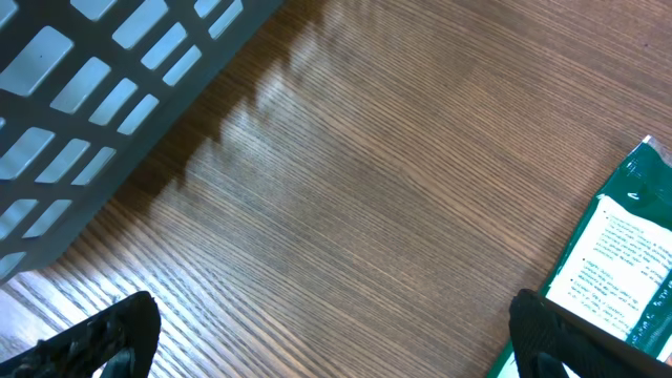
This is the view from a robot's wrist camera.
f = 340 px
Am I to the right of the packet, meaning I should slide left?
nope
Robot, how far forward along the gripper's pointing direction is the packet from your fingertips in centimeters? Just the number.
8.8
